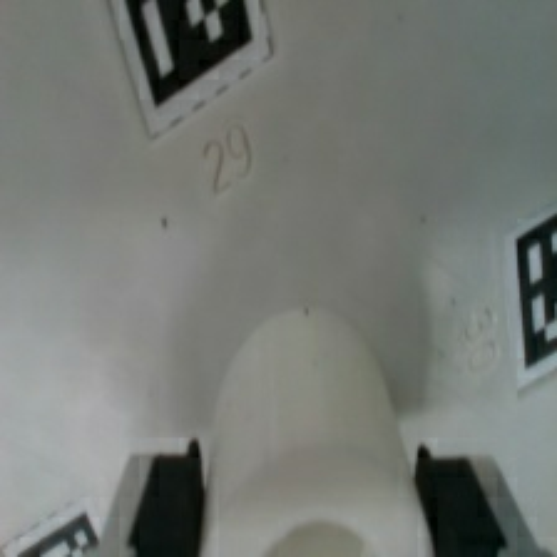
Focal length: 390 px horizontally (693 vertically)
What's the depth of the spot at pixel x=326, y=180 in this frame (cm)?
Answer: Roughly 8.4 centimetres
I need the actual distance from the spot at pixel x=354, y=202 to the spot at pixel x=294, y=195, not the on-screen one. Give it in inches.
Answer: Roughly 0.5 inches
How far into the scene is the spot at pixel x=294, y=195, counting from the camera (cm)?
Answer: Roughly 8.4 centimetres
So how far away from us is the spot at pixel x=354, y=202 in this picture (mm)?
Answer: Roughly 85 millimetres
